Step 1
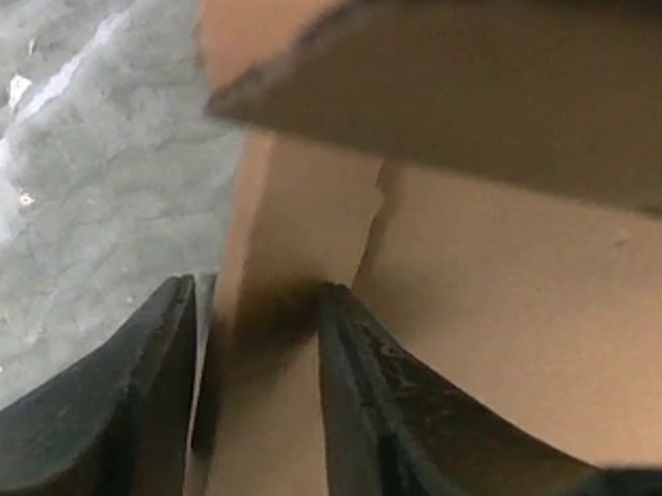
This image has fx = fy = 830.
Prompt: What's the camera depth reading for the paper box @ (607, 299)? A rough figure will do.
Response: 18 cm

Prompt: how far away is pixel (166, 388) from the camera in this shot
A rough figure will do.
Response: 11 cm

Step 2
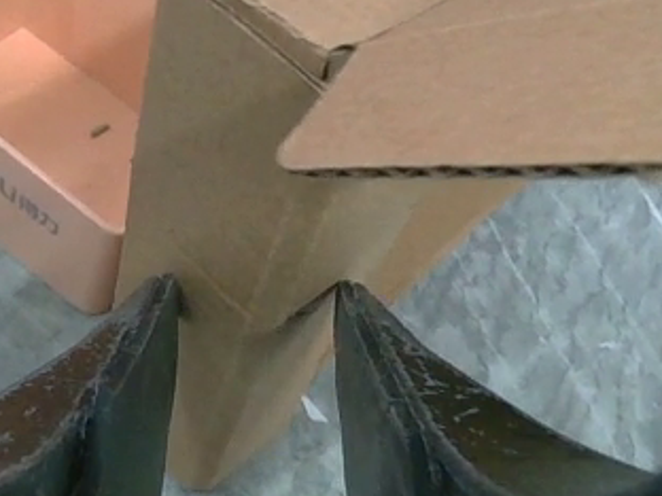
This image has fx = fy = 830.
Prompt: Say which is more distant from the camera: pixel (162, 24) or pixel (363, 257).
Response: Pixel (363, 257)

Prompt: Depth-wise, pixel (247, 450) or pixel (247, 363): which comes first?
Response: Pixel (247, 363)

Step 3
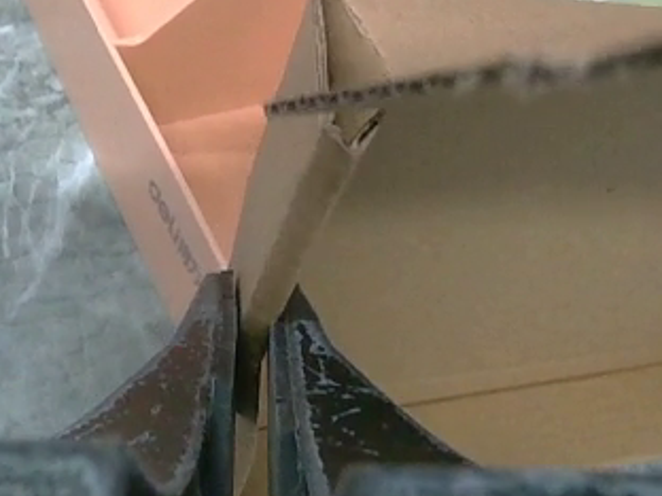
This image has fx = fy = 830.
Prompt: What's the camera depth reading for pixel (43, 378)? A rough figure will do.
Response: 21 cm

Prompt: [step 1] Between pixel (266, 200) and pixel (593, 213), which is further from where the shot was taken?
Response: Pixel (593, 213)

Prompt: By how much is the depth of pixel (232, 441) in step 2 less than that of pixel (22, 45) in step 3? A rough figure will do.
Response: 8 cm

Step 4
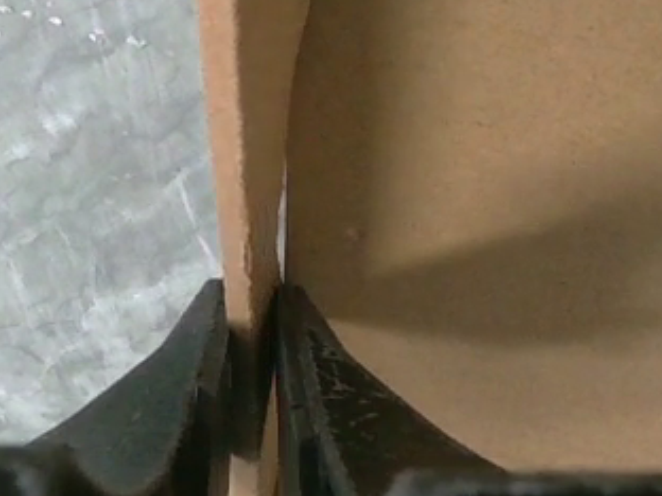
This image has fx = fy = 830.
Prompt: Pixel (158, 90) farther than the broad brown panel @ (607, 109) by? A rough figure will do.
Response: 4 cm

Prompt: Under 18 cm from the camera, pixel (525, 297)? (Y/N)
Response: Y

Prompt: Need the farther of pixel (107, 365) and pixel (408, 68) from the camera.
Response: Pixel (107, 365)

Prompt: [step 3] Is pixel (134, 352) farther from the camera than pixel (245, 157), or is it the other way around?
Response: Pixel (245, 157)

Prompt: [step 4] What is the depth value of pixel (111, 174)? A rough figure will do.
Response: 16 cm

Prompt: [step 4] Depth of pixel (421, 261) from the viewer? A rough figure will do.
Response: 14 cm

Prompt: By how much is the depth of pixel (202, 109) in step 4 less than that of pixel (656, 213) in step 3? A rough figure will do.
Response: 4 cm

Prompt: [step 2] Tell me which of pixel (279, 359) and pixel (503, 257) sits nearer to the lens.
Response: Pixel (279, 359)

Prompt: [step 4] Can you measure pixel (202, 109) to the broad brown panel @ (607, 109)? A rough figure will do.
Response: 7 cm

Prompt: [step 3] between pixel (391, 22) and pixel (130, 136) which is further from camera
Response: Pixel (130, 136)

